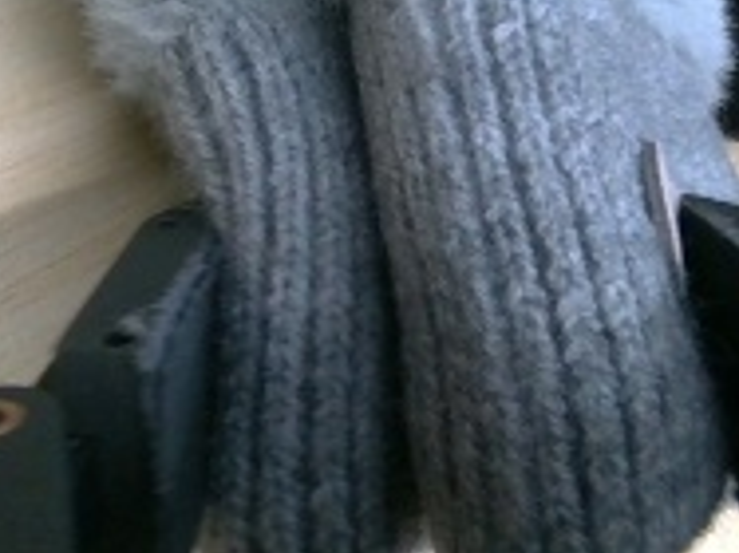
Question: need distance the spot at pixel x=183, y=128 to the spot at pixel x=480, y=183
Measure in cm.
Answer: 3.2

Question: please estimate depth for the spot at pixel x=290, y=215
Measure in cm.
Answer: 8.7

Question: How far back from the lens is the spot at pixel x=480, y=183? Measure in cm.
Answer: 8.1

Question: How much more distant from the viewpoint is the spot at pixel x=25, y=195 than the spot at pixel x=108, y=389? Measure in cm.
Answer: 4.0

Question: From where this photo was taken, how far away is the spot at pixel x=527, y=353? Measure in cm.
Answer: 7.8

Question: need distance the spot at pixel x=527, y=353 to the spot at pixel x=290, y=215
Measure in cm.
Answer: 2.7

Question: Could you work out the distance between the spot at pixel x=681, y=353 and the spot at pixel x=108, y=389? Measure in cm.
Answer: 5.2

